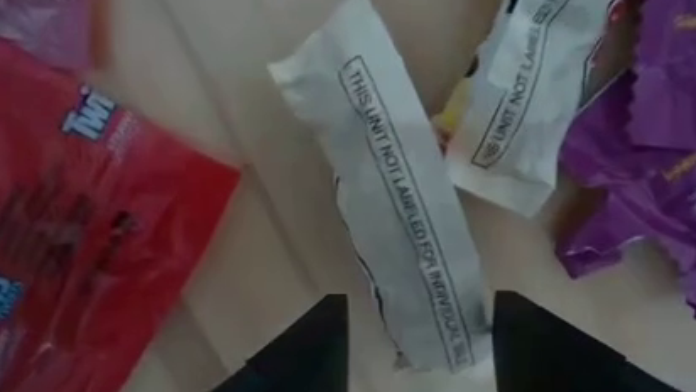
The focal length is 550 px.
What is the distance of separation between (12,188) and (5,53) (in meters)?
0.026

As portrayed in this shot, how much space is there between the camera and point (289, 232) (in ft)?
0.394

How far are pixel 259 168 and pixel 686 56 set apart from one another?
0.294ft

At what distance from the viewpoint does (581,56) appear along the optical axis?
112 millimetres

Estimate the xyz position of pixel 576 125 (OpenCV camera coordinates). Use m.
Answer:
(0.049, -0.015, 0.119)

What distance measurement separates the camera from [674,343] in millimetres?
132

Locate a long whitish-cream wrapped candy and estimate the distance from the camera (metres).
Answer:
[392, 212], 0.100 metres

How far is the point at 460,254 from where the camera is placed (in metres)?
0.101

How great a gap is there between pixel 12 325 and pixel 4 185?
0.029 metres

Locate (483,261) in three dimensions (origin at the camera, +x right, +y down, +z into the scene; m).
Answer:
(0.031, 0.015, 0.125)

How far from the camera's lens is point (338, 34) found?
0.098 meters

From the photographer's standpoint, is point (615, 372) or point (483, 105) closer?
point (615, 372)

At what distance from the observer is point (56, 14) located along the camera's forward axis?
4.25 inches

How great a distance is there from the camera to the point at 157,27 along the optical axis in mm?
111

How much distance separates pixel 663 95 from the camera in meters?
0.113

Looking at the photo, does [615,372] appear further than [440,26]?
No

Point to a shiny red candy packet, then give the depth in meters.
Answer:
(32,281), 0.111 meters

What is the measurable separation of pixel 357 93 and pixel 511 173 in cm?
3.9
